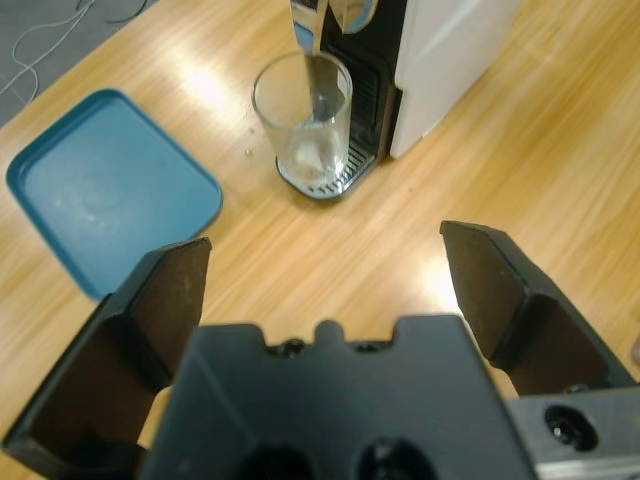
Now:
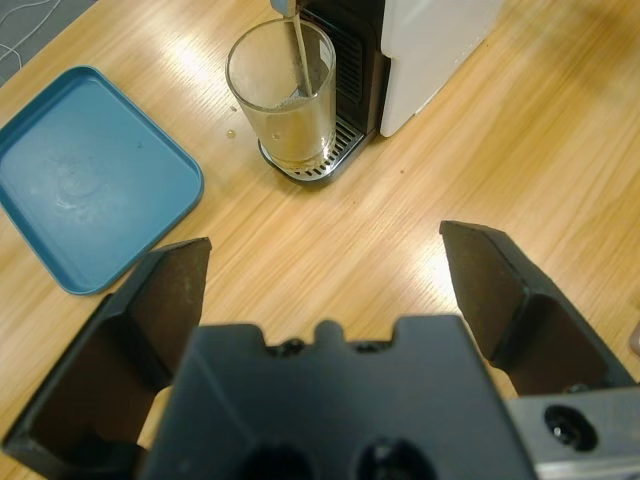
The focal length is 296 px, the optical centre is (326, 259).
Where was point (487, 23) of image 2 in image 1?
[489, 54]
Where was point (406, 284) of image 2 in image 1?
[414, 295]
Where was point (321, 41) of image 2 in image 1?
[339, 72]
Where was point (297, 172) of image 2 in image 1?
[311, 189]
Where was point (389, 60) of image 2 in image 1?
[401, 91]
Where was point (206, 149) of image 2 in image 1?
[225, 167]
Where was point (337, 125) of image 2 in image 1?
[350, 148]
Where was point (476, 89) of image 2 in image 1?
[479, 114]
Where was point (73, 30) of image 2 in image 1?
[100, 53]
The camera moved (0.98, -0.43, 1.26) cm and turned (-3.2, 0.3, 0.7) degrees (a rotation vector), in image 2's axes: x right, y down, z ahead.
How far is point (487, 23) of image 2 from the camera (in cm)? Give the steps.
Same point in image 1: (489, 54)
Lens distortion: small
Corrected for the turn = (489, 54) rotated by (3.2, -0.3, -0.7) degrees = (491, 27)
Disparity in x = 491 - 487 = 4 px, too small to triangulate
Depth by eye: about 28.2 cm
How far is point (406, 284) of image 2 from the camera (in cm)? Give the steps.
Same point in image 1: (414, 295)
Lens distortion: small
Corrected for the turn = (414, 295) rotated by (3.2, -0.3, -0.7) degrees = (412, 277)
Disparity in y = 277 - 284 = -7 px, too small to triangulate
Depth by eye: about 26.5 cm
